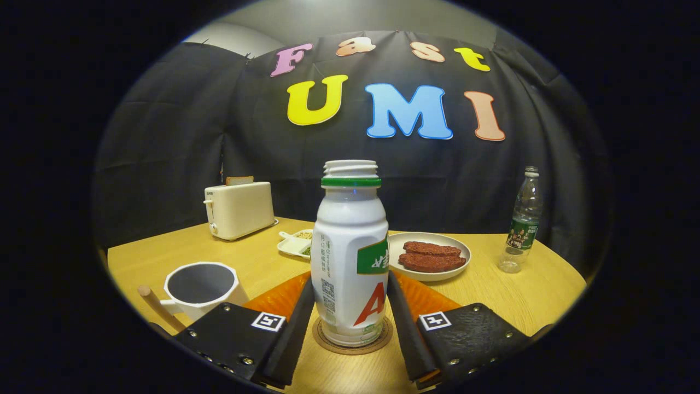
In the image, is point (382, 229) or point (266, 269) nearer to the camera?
point (382, 229)

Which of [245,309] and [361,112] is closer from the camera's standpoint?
[245,309]

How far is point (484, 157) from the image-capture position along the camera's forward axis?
0.50 m

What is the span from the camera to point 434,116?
1.730 ft

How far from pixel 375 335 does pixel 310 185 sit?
2.165ft

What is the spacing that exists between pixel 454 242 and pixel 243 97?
128.1 cm

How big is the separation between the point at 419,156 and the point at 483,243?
389 mm

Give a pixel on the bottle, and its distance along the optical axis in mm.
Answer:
(350, 257), 92 mm

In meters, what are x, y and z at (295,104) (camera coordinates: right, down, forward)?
(-0.265, -0.514, 0.663)

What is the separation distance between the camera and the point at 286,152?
71.1cm

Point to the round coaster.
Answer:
(354, 349)

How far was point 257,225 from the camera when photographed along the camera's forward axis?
1.601 ft

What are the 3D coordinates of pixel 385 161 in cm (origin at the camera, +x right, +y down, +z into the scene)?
(11.2, -17.2, 61.2)

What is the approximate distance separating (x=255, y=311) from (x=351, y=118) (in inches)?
27.57

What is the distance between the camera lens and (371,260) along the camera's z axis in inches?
3.76

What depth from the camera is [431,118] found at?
0.53m

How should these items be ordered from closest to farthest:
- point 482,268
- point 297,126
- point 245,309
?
point 245,309 → point 482,268 → point 297,126

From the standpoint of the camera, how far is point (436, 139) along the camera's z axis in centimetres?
54.5

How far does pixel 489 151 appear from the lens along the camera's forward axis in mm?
492
